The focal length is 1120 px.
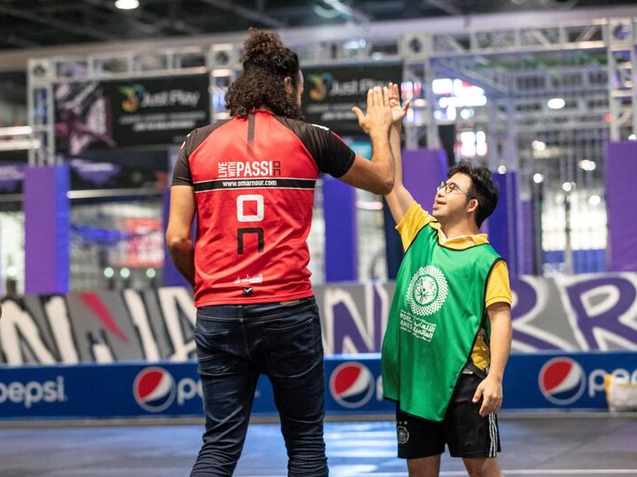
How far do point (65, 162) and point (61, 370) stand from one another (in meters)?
8.15

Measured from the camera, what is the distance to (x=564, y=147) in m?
23.6

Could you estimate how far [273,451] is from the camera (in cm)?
824

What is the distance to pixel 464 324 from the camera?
3.93 m

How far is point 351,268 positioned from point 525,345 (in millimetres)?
4053

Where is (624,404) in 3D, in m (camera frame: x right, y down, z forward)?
(2.77, 1.51, 10.17)

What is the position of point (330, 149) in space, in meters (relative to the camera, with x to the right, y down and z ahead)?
(0.04, -0.28, 3.55)

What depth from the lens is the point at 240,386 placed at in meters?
3.51

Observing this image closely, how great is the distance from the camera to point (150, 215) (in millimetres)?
33756

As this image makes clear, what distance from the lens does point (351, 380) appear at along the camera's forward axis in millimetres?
10770

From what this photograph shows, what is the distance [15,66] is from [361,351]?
16903mm

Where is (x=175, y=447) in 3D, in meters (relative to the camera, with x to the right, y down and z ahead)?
(-1.14, 1.65, 8.84)

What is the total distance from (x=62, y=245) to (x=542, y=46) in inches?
282

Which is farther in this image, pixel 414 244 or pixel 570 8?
pixel 570 8

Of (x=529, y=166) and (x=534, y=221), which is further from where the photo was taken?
(x=529, y=166)

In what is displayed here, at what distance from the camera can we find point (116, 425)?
10.9 m

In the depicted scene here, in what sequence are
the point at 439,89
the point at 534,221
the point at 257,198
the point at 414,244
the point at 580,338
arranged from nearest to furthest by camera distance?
the point at 257,198 → the point at 414,244 → the point at 580,338 → the point at 534,221 → the point at 439,89

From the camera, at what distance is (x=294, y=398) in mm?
3490

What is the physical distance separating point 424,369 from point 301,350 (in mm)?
653

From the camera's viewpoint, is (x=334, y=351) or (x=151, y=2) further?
(x=151, y=2)

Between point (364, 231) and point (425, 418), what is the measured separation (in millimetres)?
25864

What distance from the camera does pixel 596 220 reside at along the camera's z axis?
22661mm

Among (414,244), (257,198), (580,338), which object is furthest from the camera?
(580,338)
